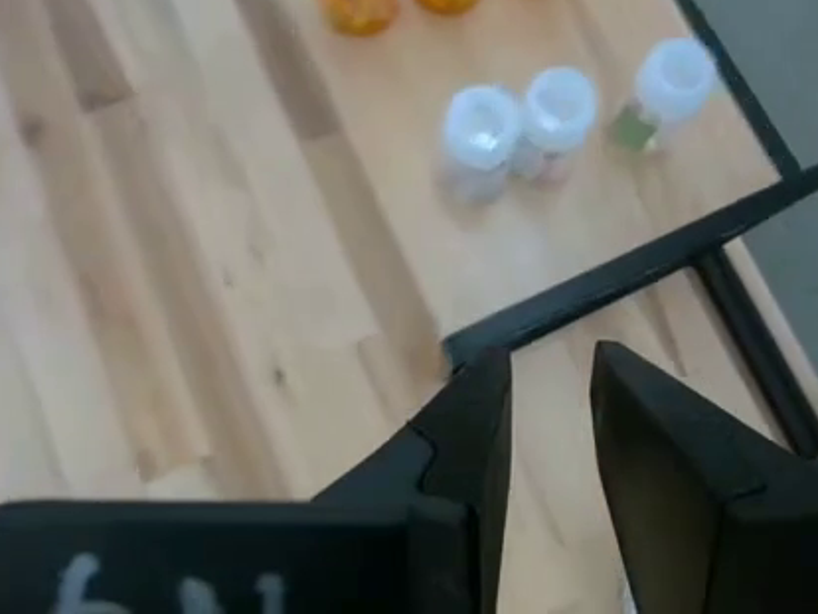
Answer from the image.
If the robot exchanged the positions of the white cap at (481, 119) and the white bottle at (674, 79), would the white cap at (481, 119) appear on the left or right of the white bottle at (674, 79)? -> right
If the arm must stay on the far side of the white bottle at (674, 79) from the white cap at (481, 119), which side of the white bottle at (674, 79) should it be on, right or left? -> right
